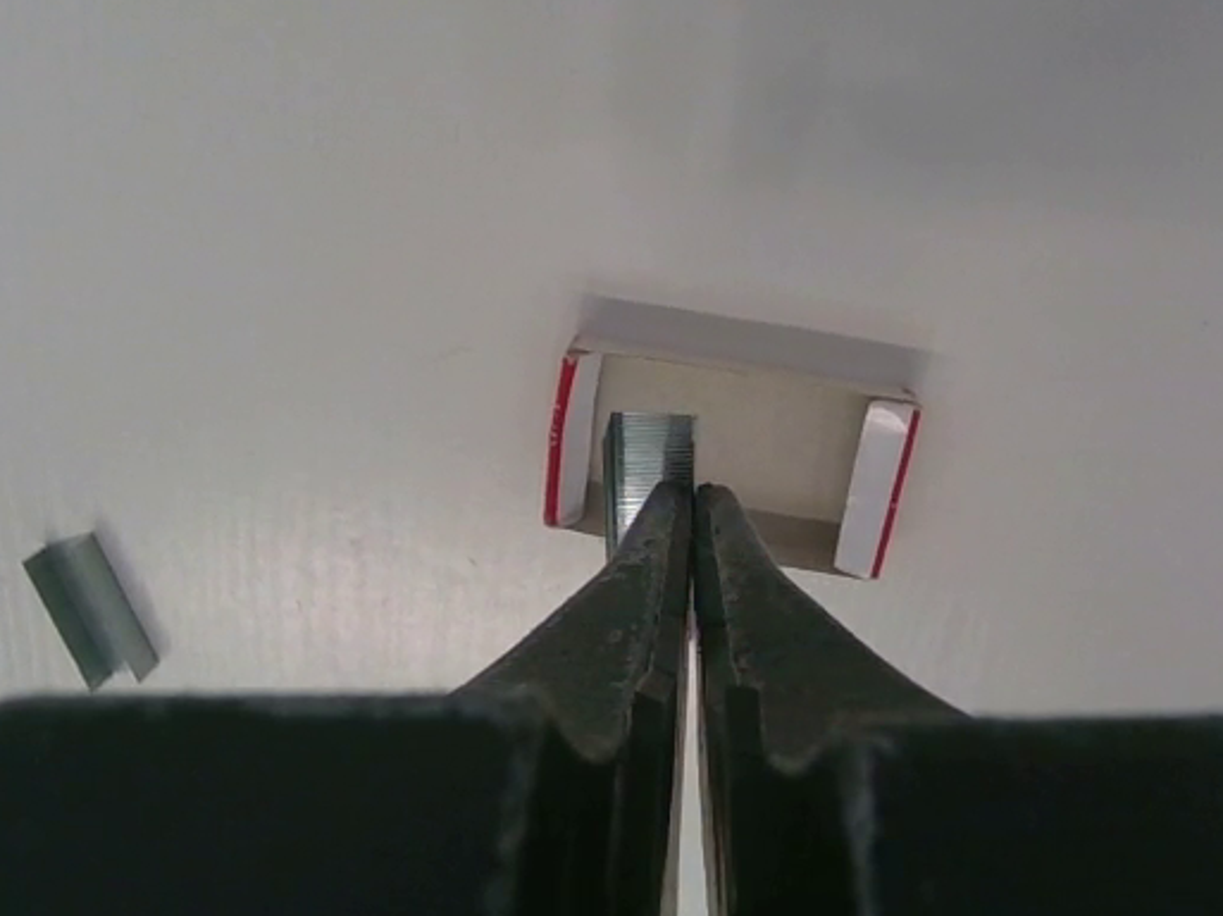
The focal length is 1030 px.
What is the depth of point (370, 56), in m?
0.19
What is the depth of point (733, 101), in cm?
18.7
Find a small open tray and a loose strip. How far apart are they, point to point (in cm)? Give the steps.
Small open tray: pixel (771, 437), depth ≈ 20.4 cm
Loose strip: pixel (94, 611), depth ≈ 22.7 cm
Offset in the image plane ≈ 15.5 cm
Depth offset = 22.7 - 20.4 = 2.3 cm
Total distance = √(offset in the image plane² + depth offset²) = √(15.5² + 2.3²) = 15.7 cm
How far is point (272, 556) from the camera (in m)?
0.22
